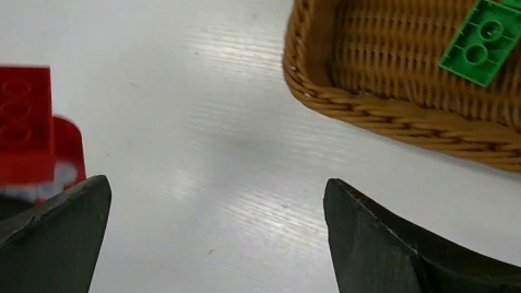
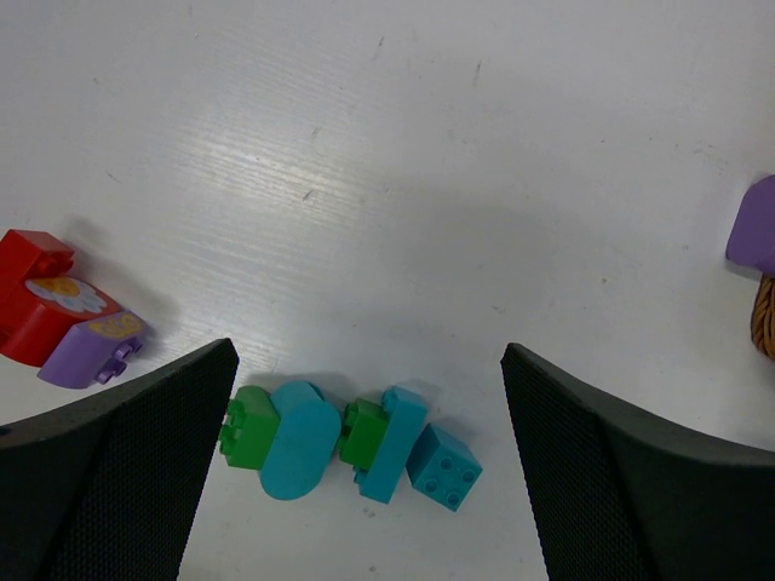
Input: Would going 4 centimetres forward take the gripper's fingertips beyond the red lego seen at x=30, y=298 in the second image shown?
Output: No
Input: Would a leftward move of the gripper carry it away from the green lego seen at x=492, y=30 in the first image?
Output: Yes
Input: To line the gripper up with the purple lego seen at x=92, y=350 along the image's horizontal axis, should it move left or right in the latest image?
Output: left
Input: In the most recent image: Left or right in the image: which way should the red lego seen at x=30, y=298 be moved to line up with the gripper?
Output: right
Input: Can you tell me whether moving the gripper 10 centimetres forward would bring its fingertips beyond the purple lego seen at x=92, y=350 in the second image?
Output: Yes
